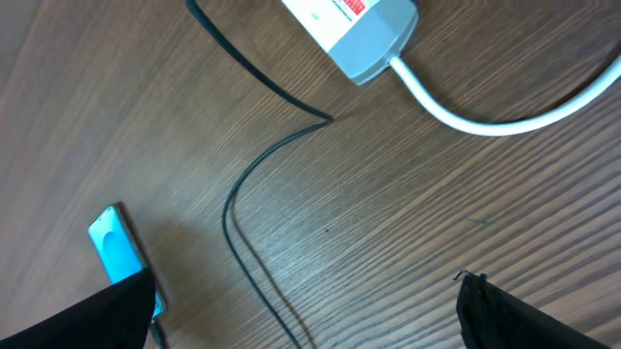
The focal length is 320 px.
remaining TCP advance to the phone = 23.5 cm
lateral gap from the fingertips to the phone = 23.3 cm left
